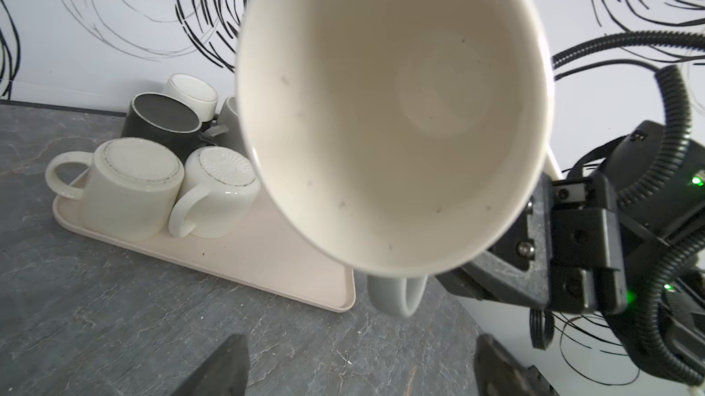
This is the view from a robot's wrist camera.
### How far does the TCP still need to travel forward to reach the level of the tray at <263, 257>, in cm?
27.9

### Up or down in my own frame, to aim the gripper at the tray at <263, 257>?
down

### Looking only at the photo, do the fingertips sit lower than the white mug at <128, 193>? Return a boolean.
true

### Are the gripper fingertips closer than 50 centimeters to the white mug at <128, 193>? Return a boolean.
true

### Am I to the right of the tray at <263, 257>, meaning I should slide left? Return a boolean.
true

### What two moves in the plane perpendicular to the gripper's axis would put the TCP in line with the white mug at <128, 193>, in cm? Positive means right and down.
-23.3, 6.5

